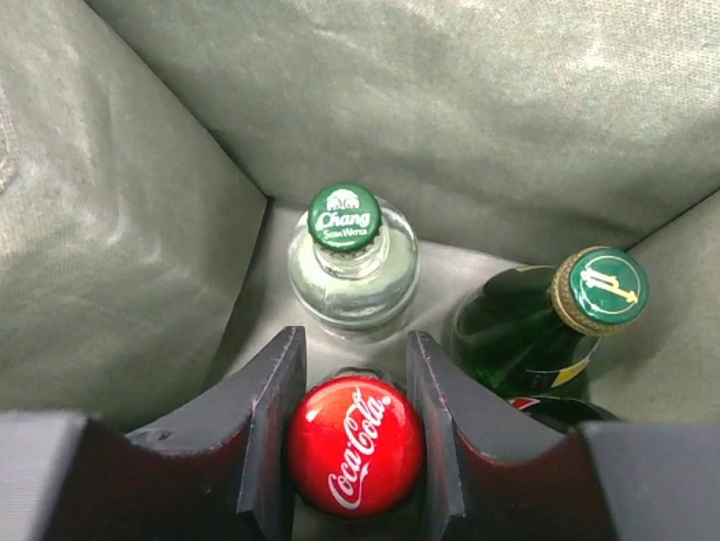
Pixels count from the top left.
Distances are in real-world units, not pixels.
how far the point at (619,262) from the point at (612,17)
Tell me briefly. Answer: Looks like 7.3 cm.
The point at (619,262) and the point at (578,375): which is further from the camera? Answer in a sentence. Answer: The point at (578,375) is the farther one.
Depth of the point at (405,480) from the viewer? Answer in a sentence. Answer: The camera is 9.9 cm from the point at (405,480).
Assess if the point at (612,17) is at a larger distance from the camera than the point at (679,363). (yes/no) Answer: No
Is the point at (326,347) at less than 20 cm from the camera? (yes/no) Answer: No
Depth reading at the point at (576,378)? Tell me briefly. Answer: Maybe 24.1 cm.
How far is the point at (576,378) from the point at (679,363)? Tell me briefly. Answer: Close to 6.1 cm.
